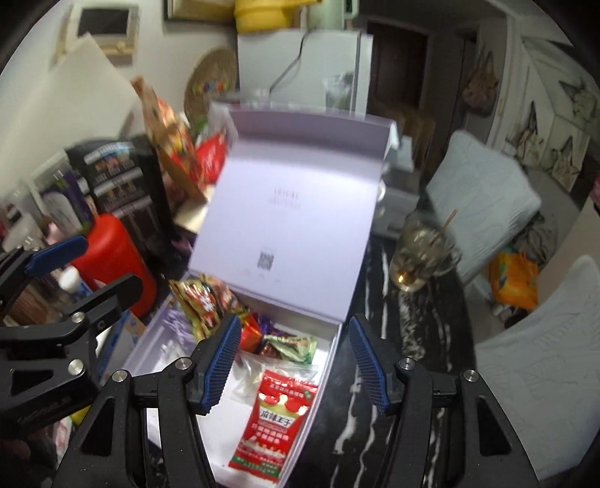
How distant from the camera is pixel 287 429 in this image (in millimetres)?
192

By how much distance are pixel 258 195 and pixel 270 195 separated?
1.6 centimetres

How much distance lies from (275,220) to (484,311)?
5.028ft

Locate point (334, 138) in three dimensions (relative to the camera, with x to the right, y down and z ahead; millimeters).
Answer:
(52, -157, 277)

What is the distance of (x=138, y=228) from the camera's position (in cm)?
31.0

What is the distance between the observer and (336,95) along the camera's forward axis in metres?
0.421

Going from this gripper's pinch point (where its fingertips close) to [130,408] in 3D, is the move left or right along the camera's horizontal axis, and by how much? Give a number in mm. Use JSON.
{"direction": "left", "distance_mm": 56}

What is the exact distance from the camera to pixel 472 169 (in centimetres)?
50.3

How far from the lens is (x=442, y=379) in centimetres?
6.6

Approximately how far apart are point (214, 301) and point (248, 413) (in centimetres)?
14.3

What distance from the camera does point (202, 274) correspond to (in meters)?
0.300

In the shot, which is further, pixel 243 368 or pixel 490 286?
pixel 490 286

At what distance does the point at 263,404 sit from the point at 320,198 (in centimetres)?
24.8

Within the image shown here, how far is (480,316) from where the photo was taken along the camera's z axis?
3.516ft

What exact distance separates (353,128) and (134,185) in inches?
12.55

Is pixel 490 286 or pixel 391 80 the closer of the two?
pixel 490 286

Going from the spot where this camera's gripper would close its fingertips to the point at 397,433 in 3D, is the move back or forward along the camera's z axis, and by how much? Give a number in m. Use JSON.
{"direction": "back", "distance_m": 0.084}

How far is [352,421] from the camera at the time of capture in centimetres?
22.3

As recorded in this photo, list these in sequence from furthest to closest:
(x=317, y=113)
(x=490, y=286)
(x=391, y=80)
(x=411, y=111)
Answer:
(x=391, y=80)
(x=490, y=286)
(x=411, y=111)
(x=317, y=113)

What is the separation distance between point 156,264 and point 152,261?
13 mm

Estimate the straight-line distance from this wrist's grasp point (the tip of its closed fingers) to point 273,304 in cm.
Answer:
15.0

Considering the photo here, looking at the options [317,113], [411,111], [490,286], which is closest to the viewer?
[317,113]

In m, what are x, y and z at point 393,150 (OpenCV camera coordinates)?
(0.160, -0.172, 0.323)

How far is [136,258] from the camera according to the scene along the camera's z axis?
0.280m

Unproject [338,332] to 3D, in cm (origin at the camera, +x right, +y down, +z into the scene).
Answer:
(4.9, 8.6, 24.9)

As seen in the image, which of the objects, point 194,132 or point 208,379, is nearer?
point 208,379

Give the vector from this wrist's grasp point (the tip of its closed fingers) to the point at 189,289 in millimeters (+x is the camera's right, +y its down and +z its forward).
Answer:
(-116, 0, 102)
